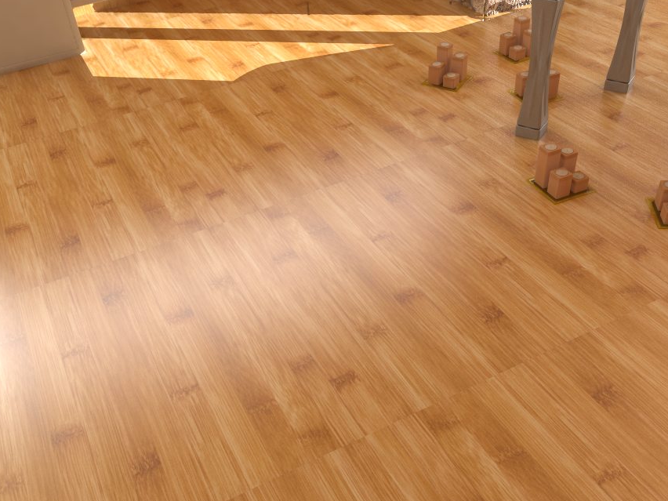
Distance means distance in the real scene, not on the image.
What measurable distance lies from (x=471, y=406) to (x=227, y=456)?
19.9 inches

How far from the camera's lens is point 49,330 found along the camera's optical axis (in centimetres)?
168

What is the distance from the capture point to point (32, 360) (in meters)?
1.61

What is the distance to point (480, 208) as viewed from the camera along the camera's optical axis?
196 centimetres

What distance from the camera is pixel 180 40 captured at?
10.0ft

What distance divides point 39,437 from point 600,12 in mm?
2690

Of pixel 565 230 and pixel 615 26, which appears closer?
pixel 565 230

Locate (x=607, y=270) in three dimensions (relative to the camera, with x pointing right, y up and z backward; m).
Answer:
(0.67, -0.05, -1.73)

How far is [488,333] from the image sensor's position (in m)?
1.59

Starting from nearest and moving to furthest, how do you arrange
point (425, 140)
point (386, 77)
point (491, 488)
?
point (491, 488), point (425, 140), point (386, 77)

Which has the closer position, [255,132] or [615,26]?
[255,132]

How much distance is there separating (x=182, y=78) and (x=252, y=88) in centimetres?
33

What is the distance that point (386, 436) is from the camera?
1.39 meters

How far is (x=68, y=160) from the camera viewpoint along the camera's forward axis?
7.59 ft

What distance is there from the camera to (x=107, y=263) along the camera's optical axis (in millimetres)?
1871

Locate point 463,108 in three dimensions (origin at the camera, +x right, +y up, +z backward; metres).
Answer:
(0.44, 0.49, -2.40)

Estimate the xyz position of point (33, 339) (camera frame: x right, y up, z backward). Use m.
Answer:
(-0.73, -0.22, -1.66)

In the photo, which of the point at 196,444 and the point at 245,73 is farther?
the point at 245,73

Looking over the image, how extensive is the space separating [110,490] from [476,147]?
147cm

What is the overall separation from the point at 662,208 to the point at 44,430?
161cm

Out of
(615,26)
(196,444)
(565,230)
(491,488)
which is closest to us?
(491,488)

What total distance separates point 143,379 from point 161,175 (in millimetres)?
854

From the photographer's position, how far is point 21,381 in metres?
1.56
